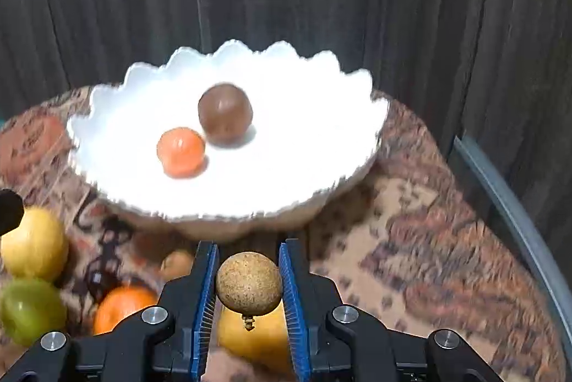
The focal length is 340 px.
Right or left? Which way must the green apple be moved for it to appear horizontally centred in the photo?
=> right
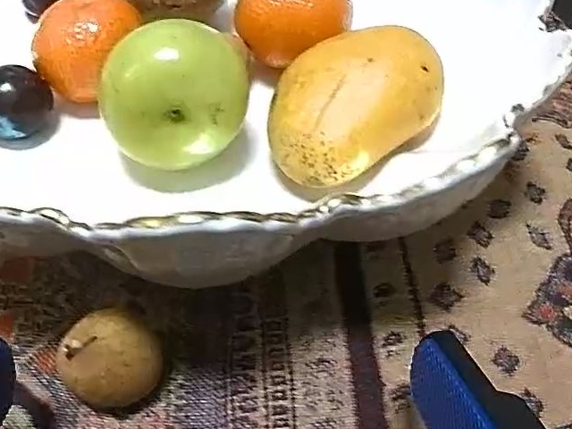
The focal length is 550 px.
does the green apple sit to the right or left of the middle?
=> left
